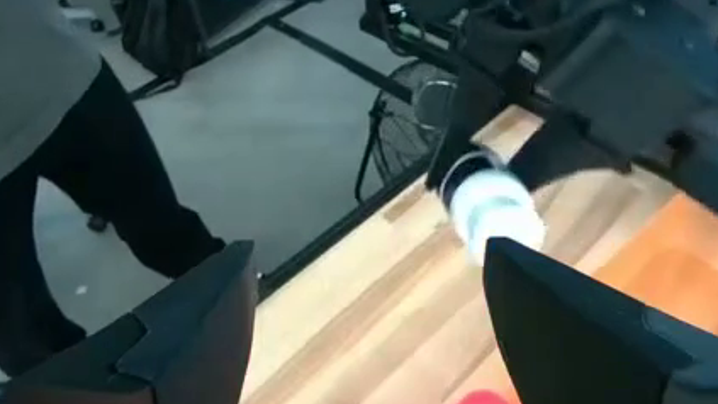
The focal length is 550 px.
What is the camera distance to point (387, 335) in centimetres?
51.1

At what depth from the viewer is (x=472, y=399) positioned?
1.323 feet

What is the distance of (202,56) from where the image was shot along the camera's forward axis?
2.392 metres

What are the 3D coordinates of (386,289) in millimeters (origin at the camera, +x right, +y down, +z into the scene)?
(26, 84, 544)

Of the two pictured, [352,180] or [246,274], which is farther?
[352,180]

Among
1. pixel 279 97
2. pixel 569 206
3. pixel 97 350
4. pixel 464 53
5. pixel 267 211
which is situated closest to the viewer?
pixel 97 350

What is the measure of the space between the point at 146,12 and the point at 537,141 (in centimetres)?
223.1

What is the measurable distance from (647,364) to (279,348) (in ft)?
1.551

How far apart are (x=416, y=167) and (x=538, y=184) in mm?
379

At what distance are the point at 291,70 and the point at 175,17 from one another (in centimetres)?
51.9

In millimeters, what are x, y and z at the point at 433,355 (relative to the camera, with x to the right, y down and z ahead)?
(65, 134, 495)

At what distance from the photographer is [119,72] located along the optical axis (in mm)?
2332

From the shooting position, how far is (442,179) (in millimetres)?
279

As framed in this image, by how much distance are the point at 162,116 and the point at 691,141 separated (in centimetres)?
214.4

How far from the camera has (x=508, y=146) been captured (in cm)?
65.7

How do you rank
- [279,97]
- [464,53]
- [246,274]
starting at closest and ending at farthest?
1. [246,274]
2. [464,53]
3. [279,97]

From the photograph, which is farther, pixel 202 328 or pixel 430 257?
pixel 430 257

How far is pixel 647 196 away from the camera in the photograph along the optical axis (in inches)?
23.27

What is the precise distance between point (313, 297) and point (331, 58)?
75.08 inches

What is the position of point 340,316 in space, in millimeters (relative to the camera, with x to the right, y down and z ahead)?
(-18, 108, 528)

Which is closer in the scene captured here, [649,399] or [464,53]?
[649,399]

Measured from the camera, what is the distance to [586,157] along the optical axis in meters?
0.252

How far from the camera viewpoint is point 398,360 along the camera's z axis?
494mm
